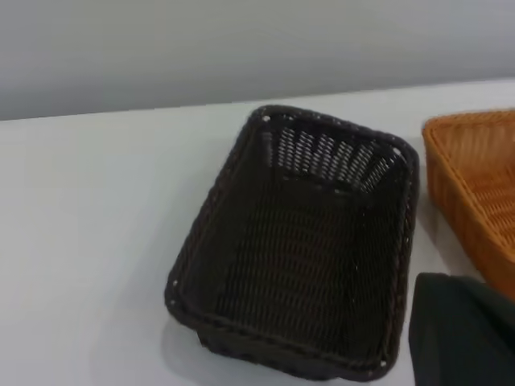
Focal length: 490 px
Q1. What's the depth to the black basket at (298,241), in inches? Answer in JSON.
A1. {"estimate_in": 22.8}

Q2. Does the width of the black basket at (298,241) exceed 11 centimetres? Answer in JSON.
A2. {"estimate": true}

